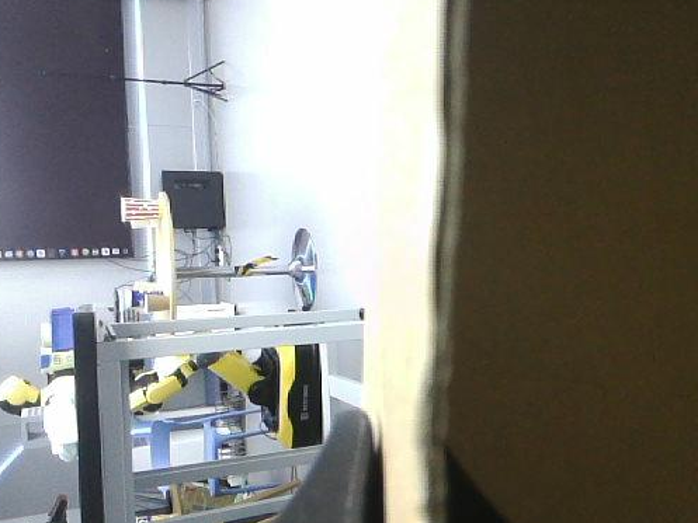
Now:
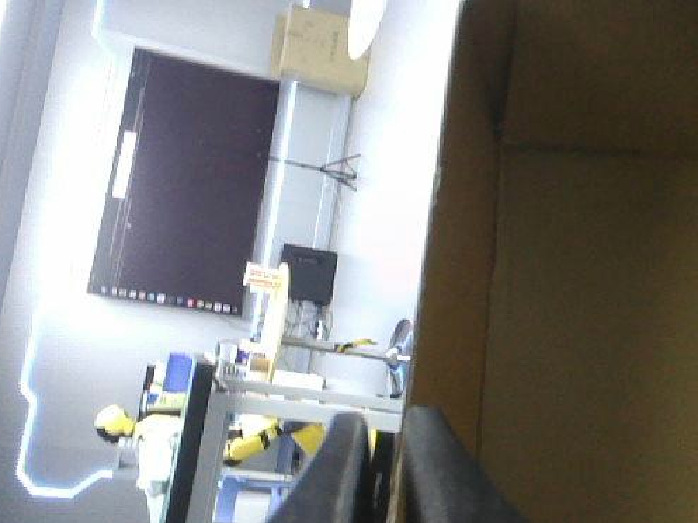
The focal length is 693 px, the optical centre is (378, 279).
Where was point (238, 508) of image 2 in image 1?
[173, 449]
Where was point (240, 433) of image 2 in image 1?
[155, 377]
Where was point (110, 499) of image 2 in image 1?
[39, 471]
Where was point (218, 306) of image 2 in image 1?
[106, 251]
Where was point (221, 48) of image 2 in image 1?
out of view
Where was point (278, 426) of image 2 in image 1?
[192, 362]
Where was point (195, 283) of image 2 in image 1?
[75, 231]
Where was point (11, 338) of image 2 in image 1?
out of view
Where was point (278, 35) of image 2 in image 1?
out of view
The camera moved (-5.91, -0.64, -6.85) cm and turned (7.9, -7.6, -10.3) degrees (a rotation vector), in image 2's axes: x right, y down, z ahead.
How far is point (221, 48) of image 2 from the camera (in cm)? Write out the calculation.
Same point in image 1: out of view, so can't triangulate
Depth by eye ≈ 613.0 cm
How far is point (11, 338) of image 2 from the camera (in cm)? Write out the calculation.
Same point in image 1: out of view, so can't triangulate
Depth by eye ≈ 562.3 cm
